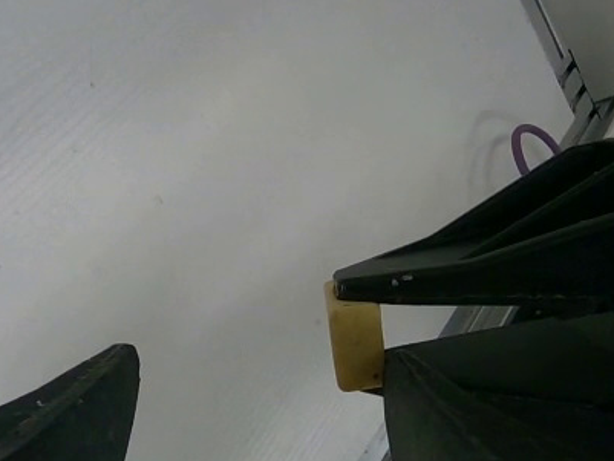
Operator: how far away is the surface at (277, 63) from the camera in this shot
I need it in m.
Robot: 0.387 m
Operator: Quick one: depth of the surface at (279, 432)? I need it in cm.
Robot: 35.8 cm
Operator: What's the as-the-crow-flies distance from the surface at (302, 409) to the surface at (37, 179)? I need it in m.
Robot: 0.206 m
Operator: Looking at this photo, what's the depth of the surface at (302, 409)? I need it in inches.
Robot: 14.6 in
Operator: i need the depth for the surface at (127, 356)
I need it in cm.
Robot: 13.7 cm
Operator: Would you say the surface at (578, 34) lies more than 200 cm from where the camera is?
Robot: No
